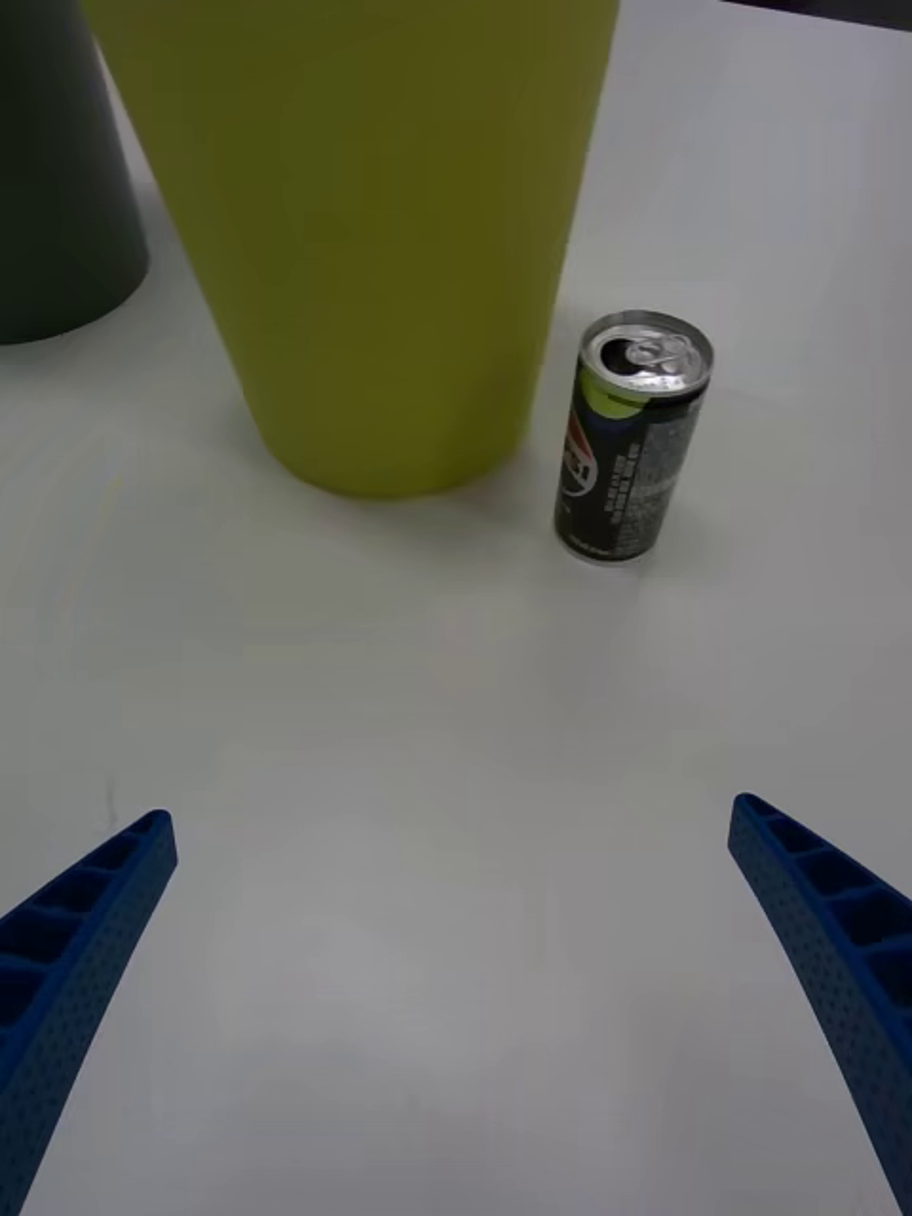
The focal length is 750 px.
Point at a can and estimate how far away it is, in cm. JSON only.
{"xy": [637, 399], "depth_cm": 27.8}
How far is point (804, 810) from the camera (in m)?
0.284
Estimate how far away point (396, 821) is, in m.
0.284
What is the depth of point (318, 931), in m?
0.259
